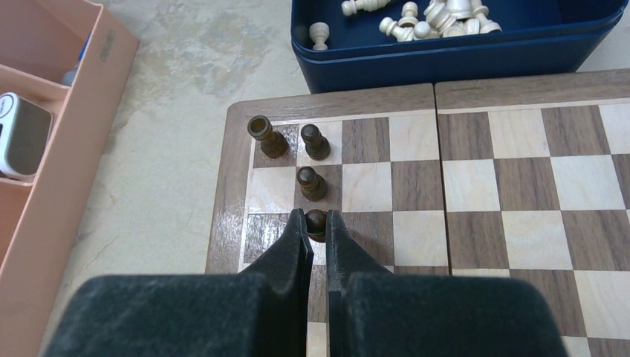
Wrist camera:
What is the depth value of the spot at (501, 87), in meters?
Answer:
0.196
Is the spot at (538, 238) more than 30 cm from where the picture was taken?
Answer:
No.
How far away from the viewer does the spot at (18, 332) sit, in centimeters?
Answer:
21.8
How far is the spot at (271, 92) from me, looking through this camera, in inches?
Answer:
10.2
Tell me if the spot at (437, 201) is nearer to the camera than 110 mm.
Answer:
No.
